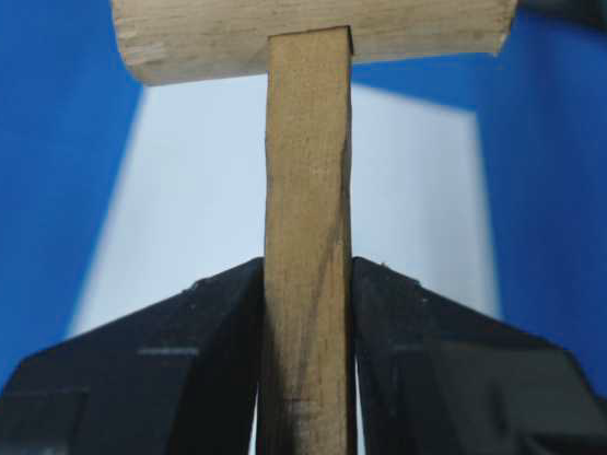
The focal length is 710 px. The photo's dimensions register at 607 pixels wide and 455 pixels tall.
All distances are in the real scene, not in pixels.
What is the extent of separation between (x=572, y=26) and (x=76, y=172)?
0.414m

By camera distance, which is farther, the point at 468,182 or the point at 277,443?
the point at 468,182

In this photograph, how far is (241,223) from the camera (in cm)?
39.5

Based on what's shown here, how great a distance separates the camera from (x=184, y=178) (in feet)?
1.314

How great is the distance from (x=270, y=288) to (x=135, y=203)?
0.844 ft

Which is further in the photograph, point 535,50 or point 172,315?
point 535,50

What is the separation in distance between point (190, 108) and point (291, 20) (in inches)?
11.02

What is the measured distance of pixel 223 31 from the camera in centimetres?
15.8

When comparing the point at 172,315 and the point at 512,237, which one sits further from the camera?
the point at 512,237

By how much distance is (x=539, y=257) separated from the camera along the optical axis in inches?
17.51

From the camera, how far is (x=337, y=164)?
0.474 feet

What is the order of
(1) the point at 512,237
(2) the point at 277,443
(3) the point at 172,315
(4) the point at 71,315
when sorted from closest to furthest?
(3) the point at 172,315 < (2) the point at 277,443 < (4) the point at 71,315 < (1) the point at 512,237

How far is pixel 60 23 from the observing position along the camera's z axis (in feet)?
1.419

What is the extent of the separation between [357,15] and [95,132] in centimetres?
27.3

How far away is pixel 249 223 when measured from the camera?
39.6cm

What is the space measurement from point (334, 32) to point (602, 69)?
1.559ft

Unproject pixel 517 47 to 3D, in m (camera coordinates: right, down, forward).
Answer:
(0.165, -0.138, 0.546)

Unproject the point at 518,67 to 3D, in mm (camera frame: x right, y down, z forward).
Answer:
(162, -121, 534)

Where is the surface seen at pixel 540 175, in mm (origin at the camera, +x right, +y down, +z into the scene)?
(161, -35, 481)

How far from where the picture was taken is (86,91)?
40.9 cm

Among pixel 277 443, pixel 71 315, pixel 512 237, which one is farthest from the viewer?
pixel 512 237

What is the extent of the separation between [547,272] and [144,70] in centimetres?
34.1

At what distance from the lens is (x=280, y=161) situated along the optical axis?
147mm
